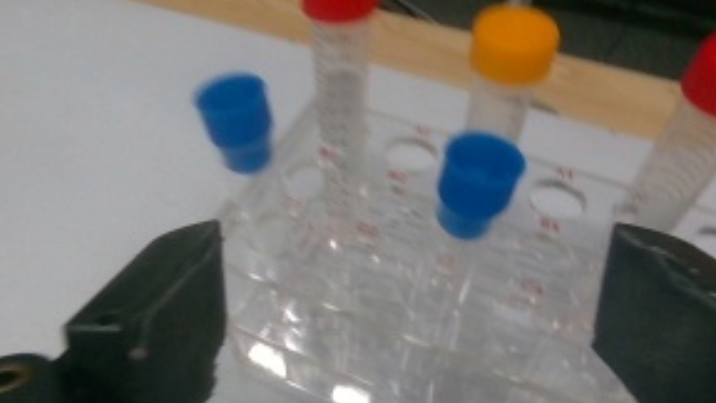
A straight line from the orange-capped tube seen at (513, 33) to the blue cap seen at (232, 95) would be 2.7 inches long.
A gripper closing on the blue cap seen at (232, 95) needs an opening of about 0.6 inches.
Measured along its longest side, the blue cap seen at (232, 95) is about 0.9 inches.
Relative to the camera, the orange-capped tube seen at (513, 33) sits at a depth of 5.1 inches.
